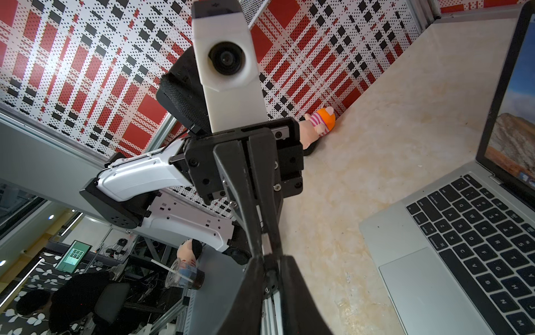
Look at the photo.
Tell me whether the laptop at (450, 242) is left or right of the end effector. Right
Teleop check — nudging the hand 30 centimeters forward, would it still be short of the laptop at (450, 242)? No
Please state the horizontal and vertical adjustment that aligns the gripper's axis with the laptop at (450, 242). Right: 26.2 centimeters, down: 12.7 centimeters
